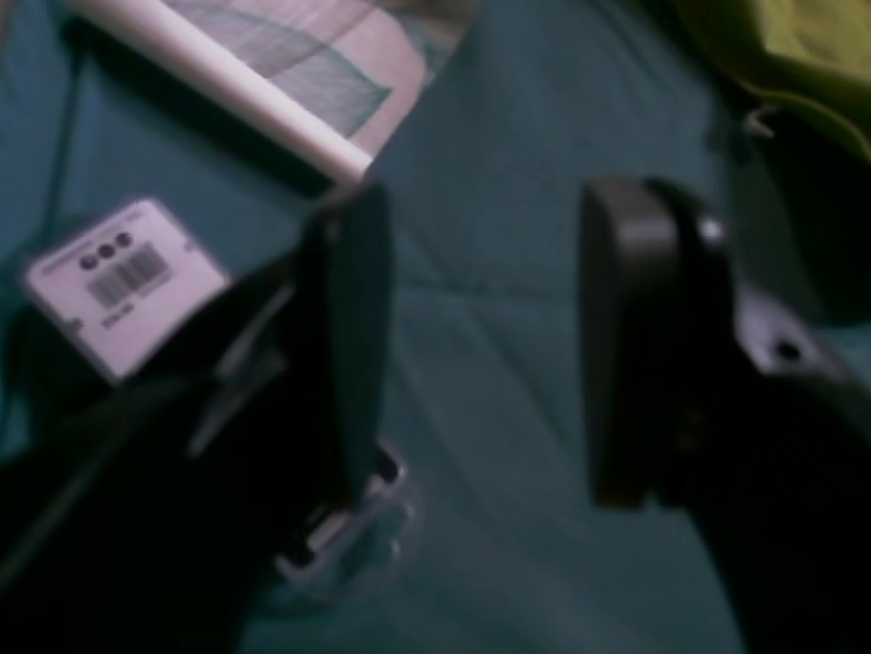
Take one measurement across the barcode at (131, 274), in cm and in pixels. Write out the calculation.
Physical span ≈ 2.2 cm
Edges: (96, 299), (158, 256)
Apparent span = √((158 - 96)² + (299 - 256)²) = 75 px
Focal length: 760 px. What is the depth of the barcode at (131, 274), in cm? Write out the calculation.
Depth = focal length × physical span / apparent span = 760 × 2.2 / 75 = 22.3 cm
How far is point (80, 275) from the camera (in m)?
0.231
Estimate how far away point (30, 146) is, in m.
0.256
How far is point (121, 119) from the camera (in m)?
0.270
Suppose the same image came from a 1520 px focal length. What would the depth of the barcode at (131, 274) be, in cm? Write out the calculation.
Depth = focal length × physical span / apparent span = 1520 × 2.2 / 75 = 44.6 cm
